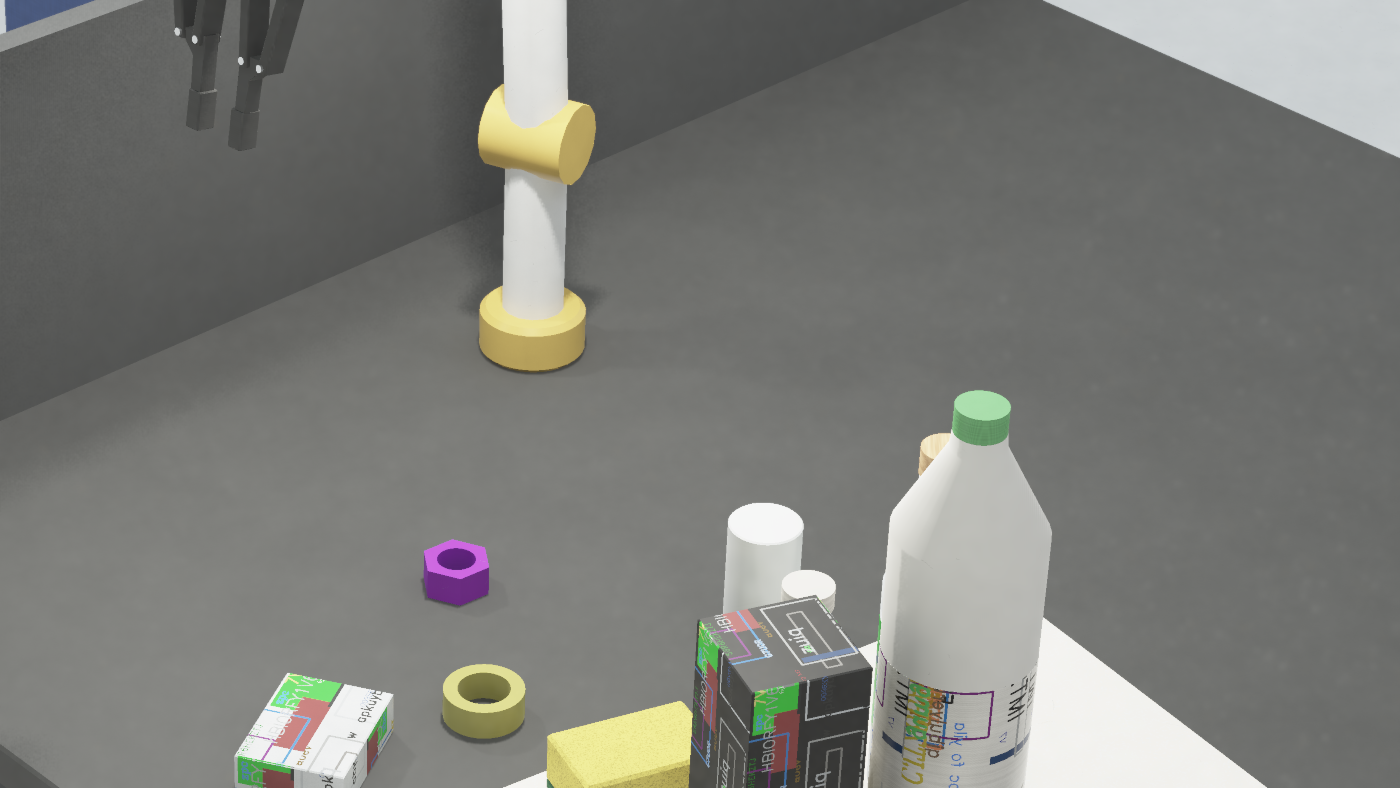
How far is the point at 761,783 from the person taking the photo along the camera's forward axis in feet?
6.76

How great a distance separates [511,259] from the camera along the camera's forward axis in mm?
2639

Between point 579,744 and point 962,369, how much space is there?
1.834ft

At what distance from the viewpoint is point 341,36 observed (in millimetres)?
2672

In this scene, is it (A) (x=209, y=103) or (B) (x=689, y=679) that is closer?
(A) (x=209, y=103)

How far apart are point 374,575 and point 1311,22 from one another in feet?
10.04

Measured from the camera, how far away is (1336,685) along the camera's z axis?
239.4 centimetres

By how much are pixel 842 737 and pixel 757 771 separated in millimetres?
50

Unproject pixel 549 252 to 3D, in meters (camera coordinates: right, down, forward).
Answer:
(-0.102, -0.096, 2.632)

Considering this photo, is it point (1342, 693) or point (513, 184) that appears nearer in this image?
point (1342, 693)

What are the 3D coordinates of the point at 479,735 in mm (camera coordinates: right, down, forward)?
(-131, 203, 2309)

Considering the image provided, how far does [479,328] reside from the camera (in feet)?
8.80

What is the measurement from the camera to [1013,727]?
7.002 ft

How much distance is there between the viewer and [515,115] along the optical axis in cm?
257.8

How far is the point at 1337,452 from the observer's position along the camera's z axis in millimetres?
2623

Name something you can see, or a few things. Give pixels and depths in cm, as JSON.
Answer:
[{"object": "box", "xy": [315, 736], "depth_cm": 225.8}, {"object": "cylinder", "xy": [760, 554], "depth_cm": 237.2}]

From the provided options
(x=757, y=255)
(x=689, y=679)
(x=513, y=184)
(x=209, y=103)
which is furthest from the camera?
(x=757, y=255)

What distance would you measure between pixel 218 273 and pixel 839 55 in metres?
0.64
